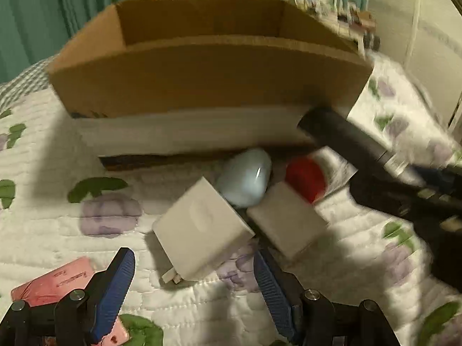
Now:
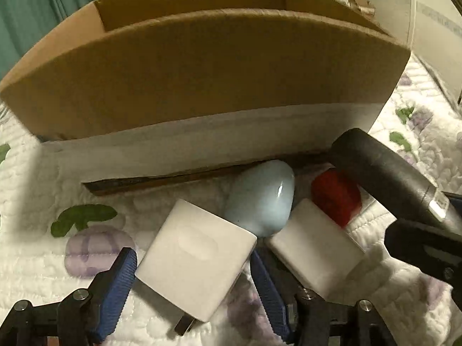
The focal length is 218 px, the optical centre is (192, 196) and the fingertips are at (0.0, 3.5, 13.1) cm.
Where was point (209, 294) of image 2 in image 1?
[203, 258]
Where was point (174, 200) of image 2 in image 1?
[177, 177]
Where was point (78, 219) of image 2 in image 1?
[93, 188]
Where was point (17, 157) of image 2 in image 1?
[33, 135]
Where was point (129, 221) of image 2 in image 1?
[137, 190]
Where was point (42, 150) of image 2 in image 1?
[56, 131]
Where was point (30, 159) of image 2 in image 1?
[46, 138]
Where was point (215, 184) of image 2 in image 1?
[209, 165]
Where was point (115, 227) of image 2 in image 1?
[126, 195]
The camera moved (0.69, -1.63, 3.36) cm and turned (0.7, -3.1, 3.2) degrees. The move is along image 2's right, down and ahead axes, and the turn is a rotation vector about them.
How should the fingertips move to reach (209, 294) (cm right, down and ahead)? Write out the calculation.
In image 1: (203, 258)
Lens distortion: too large to triangulate
Depth by eye ≈ 9.6 cm
Right of the camera ≈ 0.8 cm
Down from the camera ≈ 4.7 cm
From the fingertips = (right, down, depth) - fingertips = (0.8, 4.7, 9.6) - (0.0, 3.5, 13.1) = (0.8, 1.2, -3.5) cm
Would the fingertips close on that exact spot? maybe
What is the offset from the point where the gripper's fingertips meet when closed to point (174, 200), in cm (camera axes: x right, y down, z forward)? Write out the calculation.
In image 1: (177, 177)
Lens distortion: small
Without the rotation = (177, 177) rotated by (-0.7, 3.1, -3.2) degrees = (188, 180)
Shift in y = 180 - 200 = -20 px
Pixels from centre = 180 - 196 = -16 px
Depth = (focal length × move down - pixels from centre × move ahead) / shift = (218 × (-1.63) - (-16) × 3.36) / (-20) = (-355.34 - (-53.76)) / (-20) = -301.58 / (-20) = 15.1 cm
Right of the camera = (x - centre x) × depth / focal length = (174 - 192) × 15.1 / 218 = -1.2 cm
Down from the camera = (y - centre y) × depth / focal length = (200 - 196) × 15.1 / 218 = 0.3 cm
From the fingertips = (right, down, depth) - fingertips = (-1.2, 0.3, 15.1) - (0.0, 3.5, 13.1) = (-1.2, -3.2, 2.0) cm
Would the fingertips close on that exact spot? no
